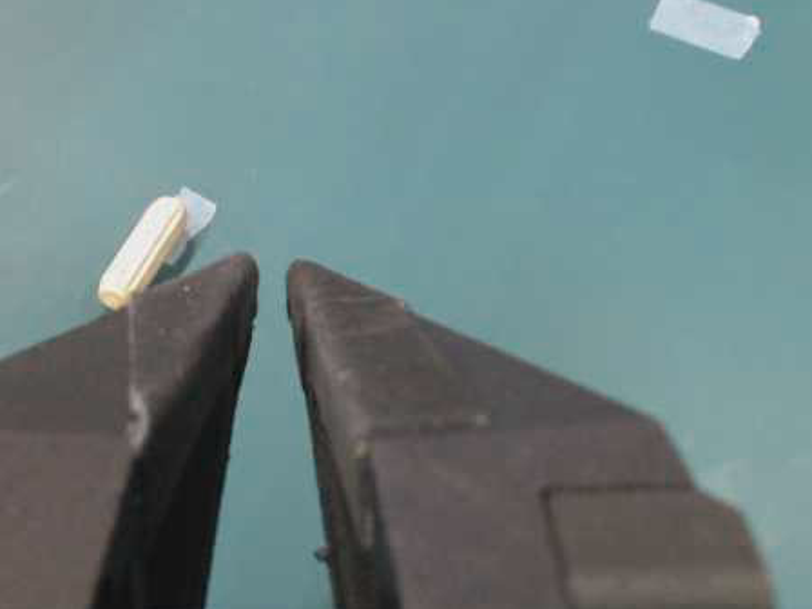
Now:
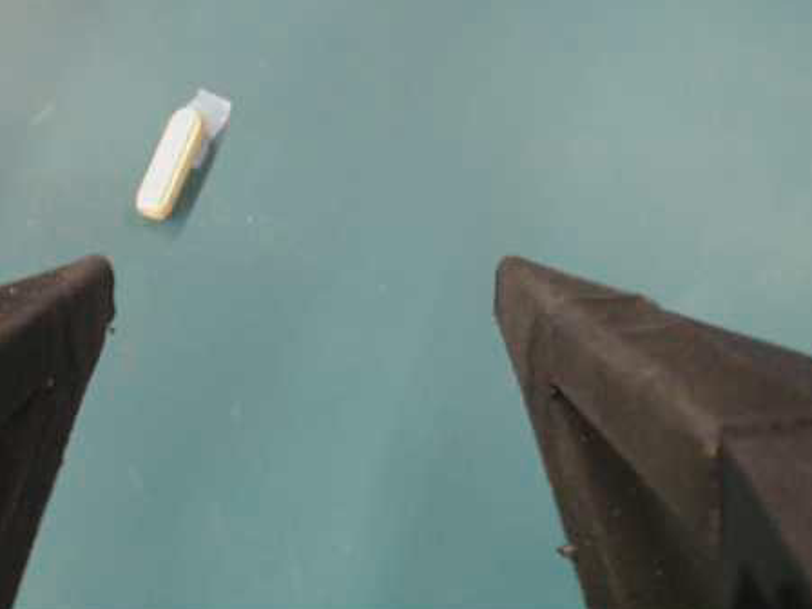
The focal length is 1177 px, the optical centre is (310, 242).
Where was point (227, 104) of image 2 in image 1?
[212, 205]
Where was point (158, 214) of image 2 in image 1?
[121, 301]
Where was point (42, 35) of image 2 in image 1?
[16, 114]
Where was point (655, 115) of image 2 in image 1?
[671, 277]
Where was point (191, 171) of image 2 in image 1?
[163, 266]
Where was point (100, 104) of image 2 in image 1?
[70, 188]
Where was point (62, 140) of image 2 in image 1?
[21, 218]
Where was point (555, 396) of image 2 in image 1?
on the gripper
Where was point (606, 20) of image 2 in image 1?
[617, 181]
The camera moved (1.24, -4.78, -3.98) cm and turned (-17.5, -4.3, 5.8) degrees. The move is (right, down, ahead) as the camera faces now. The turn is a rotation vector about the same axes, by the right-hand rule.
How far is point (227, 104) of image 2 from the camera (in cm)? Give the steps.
Match in image 1: (212, 205)
Lens distortion: small
With the camera's turn undone = (212, 205) rotated by (17.5, 4.3, -5.8) degrees = (276, -162)
Shift in y = -162 - 104 = -266 px
Pixels from centre = -162 - 242 = -404 px
Depth = (focal length · move down - pixels from centre · move ahead) / shift = (1177 · (-4.78) - (-404) · (-3.98)) / (-266) = (-5626.06 - 1607.92) / (-266) = -7233.98 / (-266) = 27.2 cm
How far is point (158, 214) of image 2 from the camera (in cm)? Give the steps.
Match in image 1: (121, 301)
Lens distortion: small
With the camera's turn undone = (121, 301) rotated by (17.5, 4.3, -5.8) degrees = (195, -49)
Shift in y = -49 - 214 = -263 px
Pixels from centre = -49 - 242 = -291 px
Depth = (focal length · move down - pixels from centre · move ahead) / shift = (1177 · (-4.78) - (-291) · (-3.98)) / (-263) = (-5626.06 - 1158.18) / (-263) = -6784.24 / (-263) = 25.8 cm
